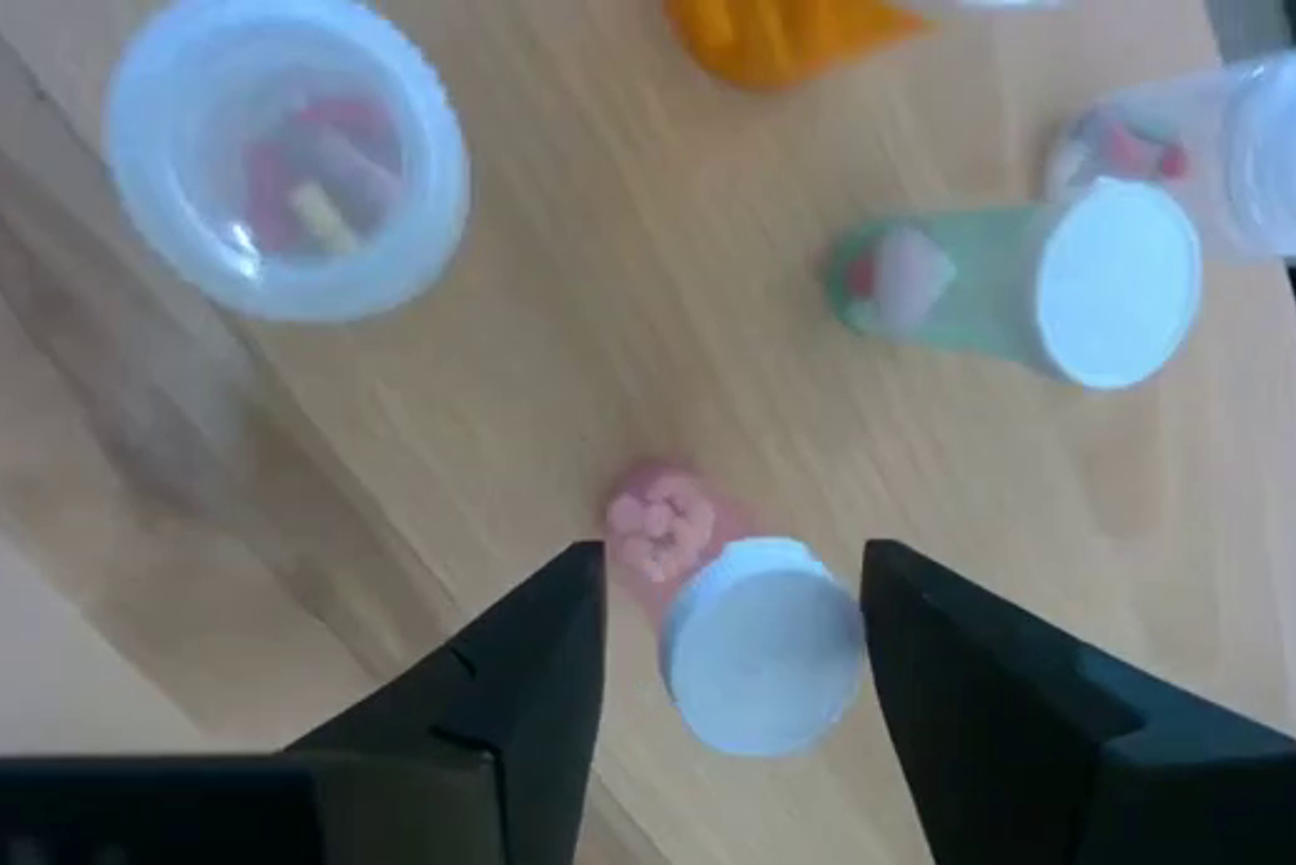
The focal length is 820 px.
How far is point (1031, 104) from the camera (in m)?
0.162
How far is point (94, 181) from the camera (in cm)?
15.8
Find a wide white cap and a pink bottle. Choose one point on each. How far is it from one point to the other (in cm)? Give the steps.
Wide white cap: pixel (1119, 241), depth ≈ 10.1 cm
Pink bottle: pixel (750, 610), depth ≈ 9.9 cm
Gap across the image ≈ 6.4 cm
Depth gap = 10.1 - 9.9 = 0.2 cm
Straight-line distance = √(gap across the image² + depth gap²) = √(6.4² + 0.2²) = 6.4 cm
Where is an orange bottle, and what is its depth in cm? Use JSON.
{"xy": [763, 41], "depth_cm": 13.5}
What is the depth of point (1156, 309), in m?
0.104
